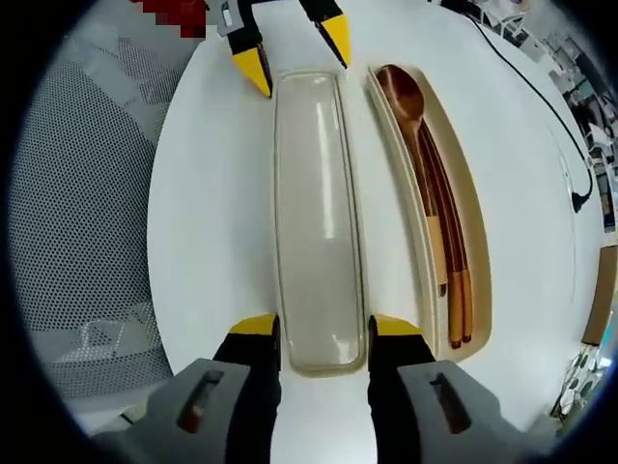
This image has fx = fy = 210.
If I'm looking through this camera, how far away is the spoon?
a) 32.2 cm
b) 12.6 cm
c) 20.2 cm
b
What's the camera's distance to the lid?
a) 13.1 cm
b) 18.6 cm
a
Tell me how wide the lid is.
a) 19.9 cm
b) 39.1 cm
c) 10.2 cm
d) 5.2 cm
d
